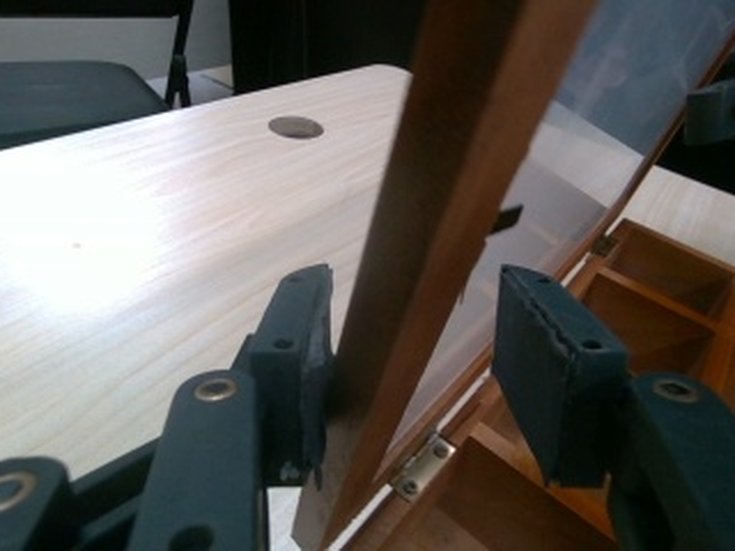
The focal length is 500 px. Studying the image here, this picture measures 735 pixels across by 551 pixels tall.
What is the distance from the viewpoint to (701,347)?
8.99 inches

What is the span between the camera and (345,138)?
17.57 inches

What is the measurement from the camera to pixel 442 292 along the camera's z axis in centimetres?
6.4

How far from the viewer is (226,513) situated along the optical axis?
48 millimetres

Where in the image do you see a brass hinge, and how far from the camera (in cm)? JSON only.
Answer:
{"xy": [423, 462], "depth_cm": 14.8}

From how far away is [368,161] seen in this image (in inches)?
16.44

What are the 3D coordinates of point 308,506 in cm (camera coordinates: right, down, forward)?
(-1.2, 4.7, 10.0)

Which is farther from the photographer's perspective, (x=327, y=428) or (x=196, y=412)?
(x=327, y=428)

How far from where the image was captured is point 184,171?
363 millimetres

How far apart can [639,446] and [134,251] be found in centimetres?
28.2

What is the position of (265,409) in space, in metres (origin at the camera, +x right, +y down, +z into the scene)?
(-0.015, 0.020, 0.073)

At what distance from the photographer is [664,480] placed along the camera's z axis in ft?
0.180

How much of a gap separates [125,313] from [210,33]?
5.974 ft

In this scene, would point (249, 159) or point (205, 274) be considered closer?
point (205, 274)

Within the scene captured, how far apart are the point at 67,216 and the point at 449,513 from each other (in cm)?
27.3

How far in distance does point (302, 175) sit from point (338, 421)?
0.320 m

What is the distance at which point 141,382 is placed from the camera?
8.57 inches

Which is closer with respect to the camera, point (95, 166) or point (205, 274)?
point (205, 274)
